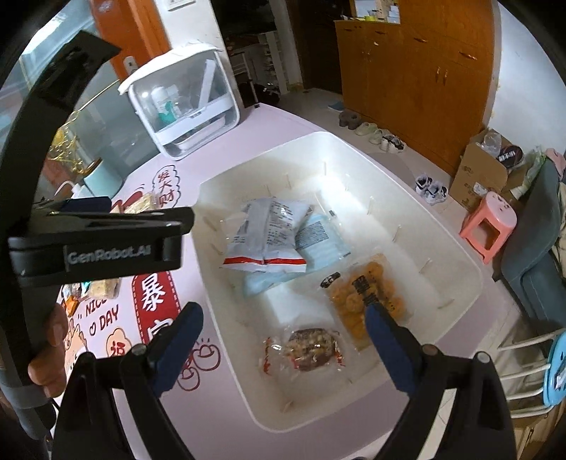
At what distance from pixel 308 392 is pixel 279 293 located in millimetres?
129

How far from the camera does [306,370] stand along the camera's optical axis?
202mm

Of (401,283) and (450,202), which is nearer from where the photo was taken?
(401,283)

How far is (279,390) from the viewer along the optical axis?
199mm

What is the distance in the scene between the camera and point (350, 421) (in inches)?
6.73

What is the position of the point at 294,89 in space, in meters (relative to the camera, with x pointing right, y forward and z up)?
(0.161, 2.616, 2.269)

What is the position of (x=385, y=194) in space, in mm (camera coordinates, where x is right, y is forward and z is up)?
(131, 252, 62)

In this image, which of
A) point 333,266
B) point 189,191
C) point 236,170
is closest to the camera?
point 333,266

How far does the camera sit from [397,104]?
51.26 inches

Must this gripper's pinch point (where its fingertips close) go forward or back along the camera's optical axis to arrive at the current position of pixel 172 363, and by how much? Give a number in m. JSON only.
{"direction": "back", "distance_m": 0.058}

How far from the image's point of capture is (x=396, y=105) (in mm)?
1317

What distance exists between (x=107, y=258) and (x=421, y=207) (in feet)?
0.865

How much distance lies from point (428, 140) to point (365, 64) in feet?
2.692

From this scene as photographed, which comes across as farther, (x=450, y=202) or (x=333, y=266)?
(x=450, y=202)

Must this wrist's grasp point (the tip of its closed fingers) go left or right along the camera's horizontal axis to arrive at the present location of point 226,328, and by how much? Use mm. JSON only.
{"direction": "left", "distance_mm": 55}

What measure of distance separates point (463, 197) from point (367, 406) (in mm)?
1499

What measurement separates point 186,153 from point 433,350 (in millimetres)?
647

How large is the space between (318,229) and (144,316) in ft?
1.012

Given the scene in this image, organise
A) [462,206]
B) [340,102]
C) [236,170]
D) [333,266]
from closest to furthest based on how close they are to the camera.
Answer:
[333,266] < [236,170] < [462,206] < [340,102]

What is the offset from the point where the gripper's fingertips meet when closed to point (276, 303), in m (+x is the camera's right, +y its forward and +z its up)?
(-0.010, 0.136, -0.039)

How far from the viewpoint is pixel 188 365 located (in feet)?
0.778

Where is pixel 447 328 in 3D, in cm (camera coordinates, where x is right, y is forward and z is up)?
(13.6, 13.2, -7.1)

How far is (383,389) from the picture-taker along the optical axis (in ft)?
0.603

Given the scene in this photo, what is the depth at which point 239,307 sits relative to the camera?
0.257 metres

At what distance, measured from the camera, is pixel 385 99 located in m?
1.374

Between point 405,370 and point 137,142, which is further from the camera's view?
point 137,142

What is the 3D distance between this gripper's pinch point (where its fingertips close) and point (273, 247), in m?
0.109
